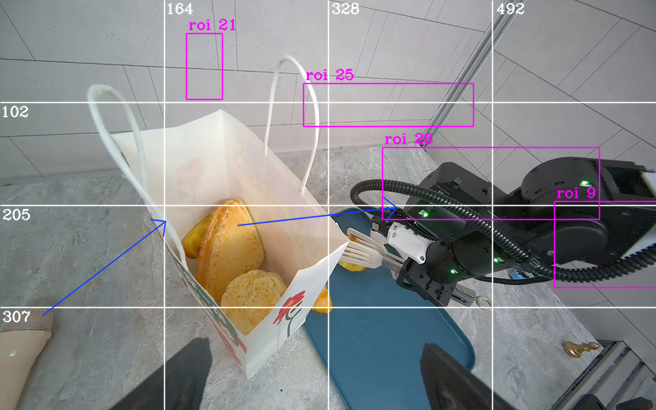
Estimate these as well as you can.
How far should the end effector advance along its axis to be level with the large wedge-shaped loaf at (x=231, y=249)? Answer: Roughly 21.4 centimetres.
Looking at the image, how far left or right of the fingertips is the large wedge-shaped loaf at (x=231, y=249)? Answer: Left by 11.9 centimetres.
